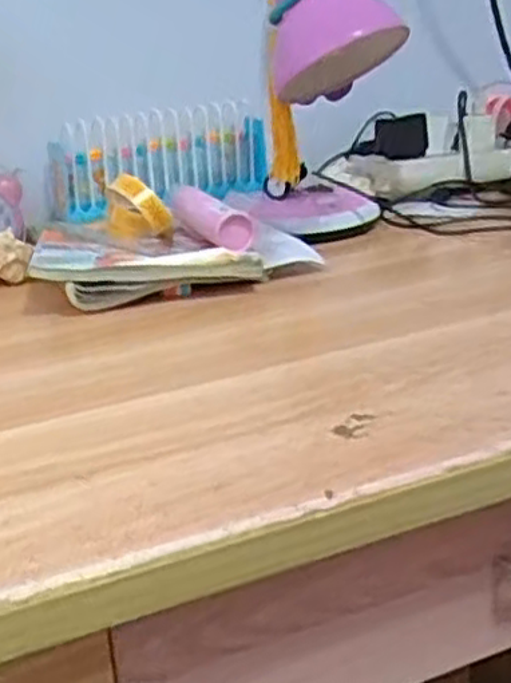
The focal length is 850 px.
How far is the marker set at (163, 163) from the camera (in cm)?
88.6
